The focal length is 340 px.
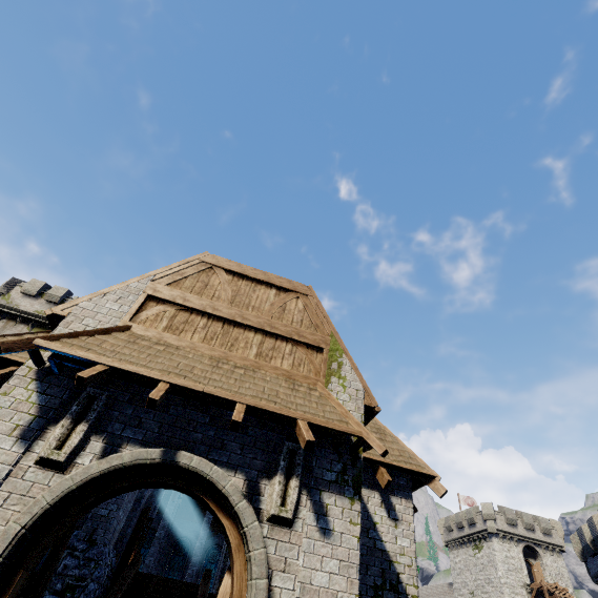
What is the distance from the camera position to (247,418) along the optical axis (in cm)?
637

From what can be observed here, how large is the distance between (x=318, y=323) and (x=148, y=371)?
168 inches

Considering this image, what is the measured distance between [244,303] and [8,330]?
3361 centimetres

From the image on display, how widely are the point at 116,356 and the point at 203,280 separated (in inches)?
126

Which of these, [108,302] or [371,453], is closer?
[108,302]

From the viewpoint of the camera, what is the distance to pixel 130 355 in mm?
6049

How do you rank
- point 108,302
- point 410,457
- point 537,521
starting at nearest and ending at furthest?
point 108,302, point 410,457, point 537,521

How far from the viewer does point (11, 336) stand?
30.6ft

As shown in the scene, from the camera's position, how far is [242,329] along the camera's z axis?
25.8 ft

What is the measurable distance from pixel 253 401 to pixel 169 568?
111 ft

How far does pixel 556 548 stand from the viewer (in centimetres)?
4035

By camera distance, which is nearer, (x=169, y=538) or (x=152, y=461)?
(x=152, y=461)

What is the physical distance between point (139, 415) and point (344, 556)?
4.13 meters

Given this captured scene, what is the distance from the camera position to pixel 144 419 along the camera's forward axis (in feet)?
19.3

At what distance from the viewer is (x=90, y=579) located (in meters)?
9.98

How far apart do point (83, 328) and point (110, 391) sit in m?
1.53

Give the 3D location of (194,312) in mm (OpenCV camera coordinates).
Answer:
(-2404, 343, 7837)

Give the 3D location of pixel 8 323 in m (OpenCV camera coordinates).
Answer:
(-26.53, 2.33, 31.44)

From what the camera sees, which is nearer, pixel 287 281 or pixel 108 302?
pixel 108 302

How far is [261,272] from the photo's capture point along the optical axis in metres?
9.24

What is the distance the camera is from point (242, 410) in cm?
554

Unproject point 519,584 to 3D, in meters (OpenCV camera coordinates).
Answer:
(25.31, 32.90, 36.76)

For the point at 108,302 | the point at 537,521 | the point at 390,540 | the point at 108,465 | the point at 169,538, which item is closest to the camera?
the point at 108,465
